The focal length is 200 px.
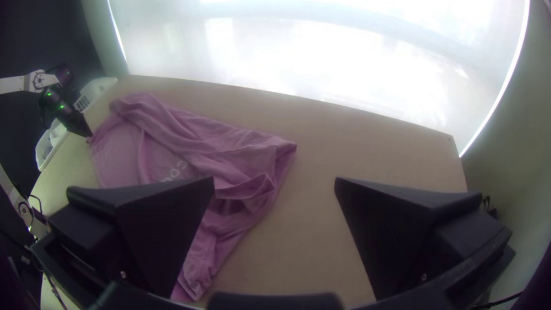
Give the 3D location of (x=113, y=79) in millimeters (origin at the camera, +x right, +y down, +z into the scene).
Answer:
(-730, -235, 641)

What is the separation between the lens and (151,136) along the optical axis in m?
0.392

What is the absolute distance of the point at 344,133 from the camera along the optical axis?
38.8cm

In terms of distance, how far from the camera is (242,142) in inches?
14.25

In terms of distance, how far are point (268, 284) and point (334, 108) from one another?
0.380 meters

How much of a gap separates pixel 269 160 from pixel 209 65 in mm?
654

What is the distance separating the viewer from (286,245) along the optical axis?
24.5cm

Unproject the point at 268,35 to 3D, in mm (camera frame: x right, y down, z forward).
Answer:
(-27, -327, 619)

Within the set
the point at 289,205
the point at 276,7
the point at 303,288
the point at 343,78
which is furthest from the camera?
the point at 343,78

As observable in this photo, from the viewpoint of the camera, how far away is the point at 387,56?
50.5 cm

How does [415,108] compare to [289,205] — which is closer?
[289,205]

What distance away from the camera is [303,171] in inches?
13.05

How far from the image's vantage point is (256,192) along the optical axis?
0.267m

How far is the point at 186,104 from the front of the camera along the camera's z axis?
476mm

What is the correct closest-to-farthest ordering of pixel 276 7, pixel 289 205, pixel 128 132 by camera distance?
pixel 289 205 → pixel 128 132 → pixel 276 7

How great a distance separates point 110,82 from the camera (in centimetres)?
63.2

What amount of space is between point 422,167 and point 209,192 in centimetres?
39.9

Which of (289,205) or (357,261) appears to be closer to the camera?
(357,261)

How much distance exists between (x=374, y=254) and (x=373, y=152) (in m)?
0.324

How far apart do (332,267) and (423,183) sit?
0.774 feet

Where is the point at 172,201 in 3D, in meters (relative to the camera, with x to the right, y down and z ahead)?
(-0.040, 0.027, 0.065)

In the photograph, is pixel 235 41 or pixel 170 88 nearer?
pixel 170 88

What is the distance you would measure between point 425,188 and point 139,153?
0.583m
